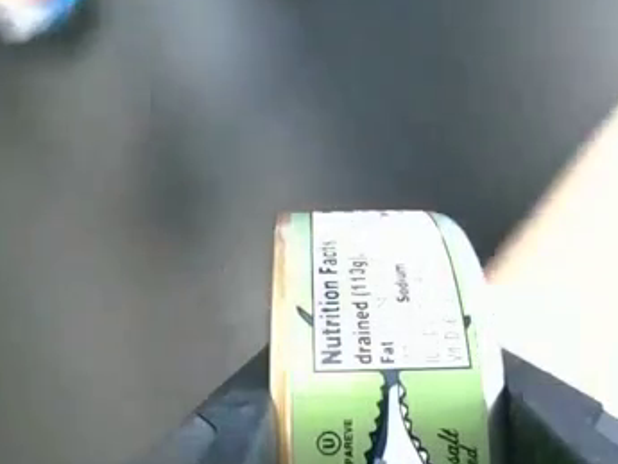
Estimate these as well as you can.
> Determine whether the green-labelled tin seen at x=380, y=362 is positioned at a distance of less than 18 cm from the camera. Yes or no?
Yes
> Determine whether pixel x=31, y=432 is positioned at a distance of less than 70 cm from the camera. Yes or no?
Yes
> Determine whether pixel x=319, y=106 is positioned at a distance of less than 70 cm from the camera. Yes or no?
Yes
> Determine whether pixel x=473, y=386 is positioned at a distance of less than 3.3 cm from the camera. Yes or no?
No
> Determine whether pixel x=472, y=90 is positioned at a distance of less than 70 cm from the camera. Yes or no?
Yes
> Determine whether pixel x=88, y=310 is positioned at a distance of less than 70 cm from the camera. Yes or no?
Yes
